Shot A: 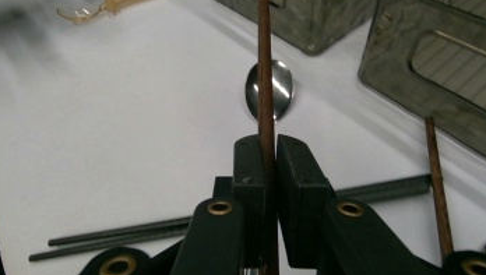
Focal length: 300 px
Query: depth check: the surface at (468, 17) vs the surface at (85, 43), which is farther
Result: surface at (85, 43)
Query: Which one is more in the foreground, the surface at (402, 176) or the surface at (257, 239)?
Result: surface at (257, 239)
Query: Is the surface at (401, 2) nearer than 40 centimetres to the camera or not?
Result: Yes
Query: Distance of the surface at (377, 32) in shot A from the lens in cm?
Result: 19.3
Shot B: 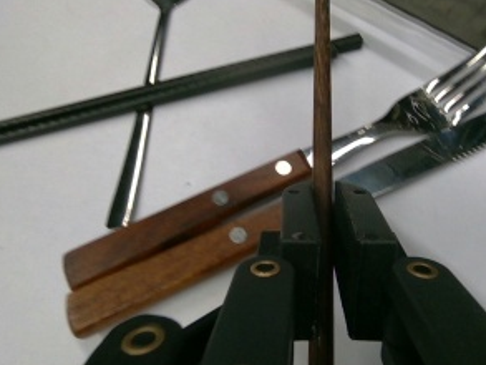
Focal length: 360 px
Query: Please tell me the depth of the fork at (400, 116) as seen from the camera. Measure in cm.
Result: 15.1
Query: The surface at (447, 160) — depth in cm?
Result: 14.0
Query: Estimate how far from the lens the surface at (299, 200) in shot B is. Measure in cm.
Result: 8.9
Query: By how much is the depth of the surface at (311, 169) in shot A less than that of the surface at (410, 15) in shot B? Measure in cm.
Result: 9.9
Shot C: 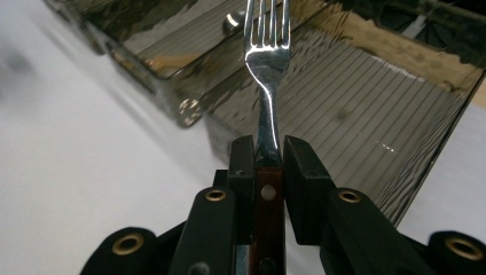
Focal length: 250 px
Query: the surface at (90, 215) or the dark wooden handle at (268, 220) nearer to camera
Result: dark wooden handle at (268, 220)
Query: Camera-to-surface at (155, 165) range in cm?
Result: 25.0
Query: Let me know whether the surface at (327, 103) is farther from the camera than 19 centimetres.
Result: Yes
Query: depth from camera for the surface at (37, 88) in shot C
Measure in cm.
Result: 31.7
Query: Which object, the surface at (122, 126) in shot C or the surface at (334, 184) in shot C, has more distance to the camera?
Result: surface at (122, 126) in shot C
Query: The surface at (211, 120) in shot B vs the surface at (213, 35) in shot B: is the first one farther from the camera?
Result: No
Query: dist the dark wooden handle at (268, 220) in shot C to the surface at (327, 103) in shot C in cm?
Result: 22.6
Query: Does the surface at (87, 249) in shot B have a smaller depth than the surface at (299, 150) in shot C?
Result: No
